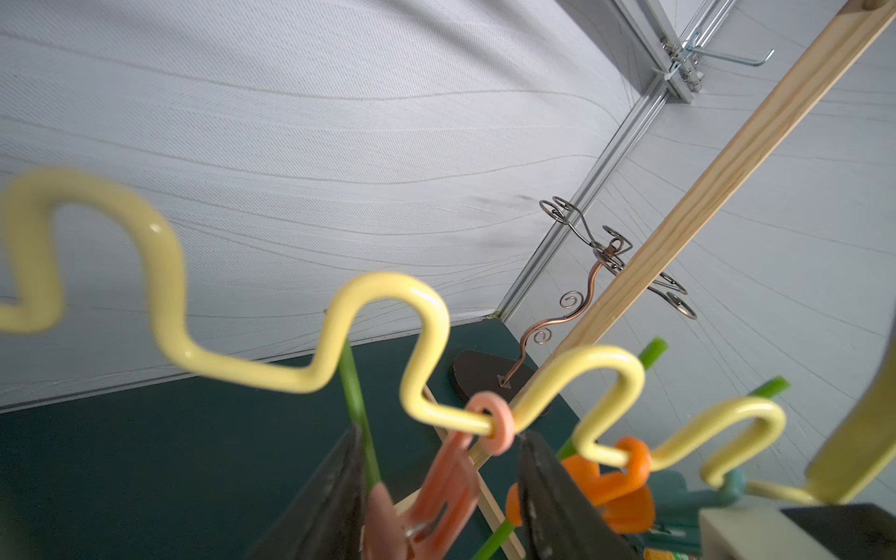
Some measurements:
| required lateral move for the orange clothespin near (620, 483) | right |
